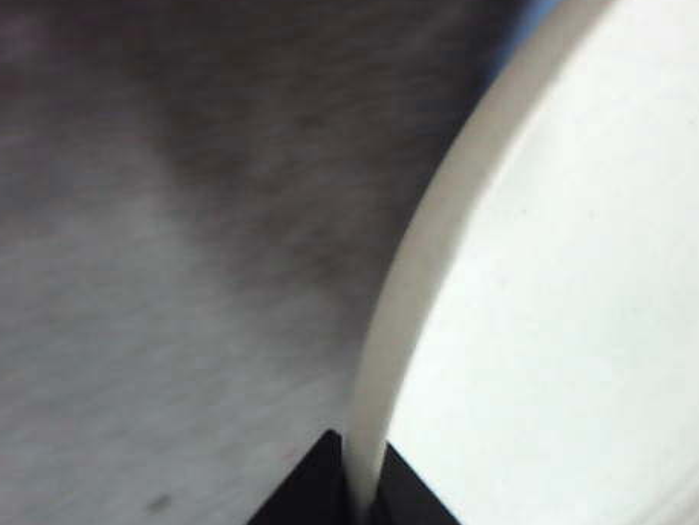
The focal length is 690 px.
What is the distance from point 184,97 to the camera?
0.609ft

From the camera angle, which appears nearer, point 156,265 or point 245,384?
point 156,265

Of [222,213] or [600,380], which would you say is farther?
[222,213]

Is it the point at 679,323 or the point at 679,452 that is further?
the point at 679,452

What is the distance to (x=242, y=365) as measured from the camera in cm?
21.7

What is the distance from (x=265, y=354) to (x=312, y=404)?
1.12 inches

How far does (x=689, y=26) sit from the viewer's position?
0.127 m

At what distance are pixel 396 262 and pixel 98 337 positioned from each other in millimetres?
124

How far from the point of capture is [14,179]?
17.0 centimetres

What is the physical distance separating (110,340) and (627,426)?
14.4 cm

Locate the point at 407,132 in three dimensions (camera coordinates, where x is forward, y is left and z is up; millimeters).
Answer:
(227, -19, 42)

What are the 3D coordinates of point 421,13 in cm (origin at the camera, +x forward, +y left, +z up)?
(21.8, -2.2, 7.7)

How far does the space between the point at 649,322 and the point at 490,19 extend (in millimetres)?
116

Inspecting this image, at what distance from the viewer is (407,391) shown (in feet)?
0.434

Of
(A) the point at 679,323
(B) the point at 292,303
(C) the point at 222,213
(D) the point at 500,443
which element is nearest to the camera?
(D) the point at 500,443

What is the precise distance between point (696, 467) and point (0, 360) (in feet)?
0.678

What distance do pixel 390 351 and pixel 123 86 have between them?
0.119 metres

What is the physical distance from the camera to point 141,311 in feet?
0.639

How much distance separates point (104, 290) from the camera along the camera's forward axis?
0.188 metres

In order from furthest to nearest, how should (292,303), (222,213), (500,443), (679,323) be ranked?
(292,303) → (222,213) → (679,323) → (500,443)

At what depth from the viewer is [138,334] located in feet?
0.644

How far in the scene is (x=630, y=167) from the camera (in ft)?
0.459

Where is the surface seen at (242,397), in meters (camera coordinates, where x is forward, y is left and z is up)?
(0.220, 0.034, -0.043)
